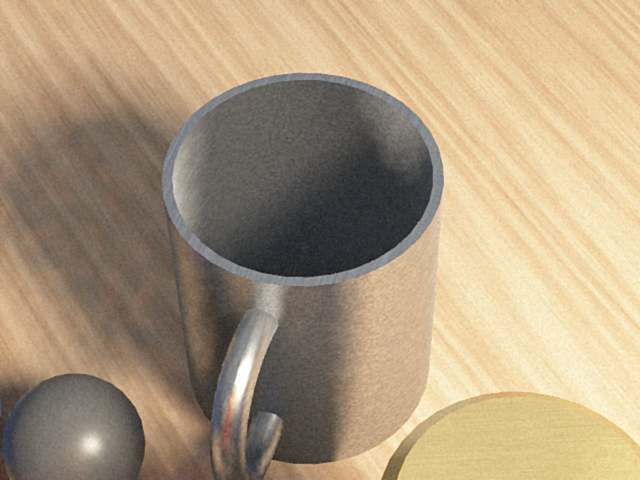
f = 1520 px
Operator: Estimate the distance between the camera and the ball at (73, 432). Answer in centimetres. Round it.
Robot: 44
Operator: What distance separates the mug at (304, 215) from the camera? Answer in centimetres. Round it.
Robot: 50
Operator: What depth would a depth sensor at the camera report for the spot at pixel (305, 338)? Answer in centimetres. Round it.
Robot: 42
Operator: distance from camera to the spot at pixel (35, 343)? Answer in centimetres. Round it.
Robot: 51
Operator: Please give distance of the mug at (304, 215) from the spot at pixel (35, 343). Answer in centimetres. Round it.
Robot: 10
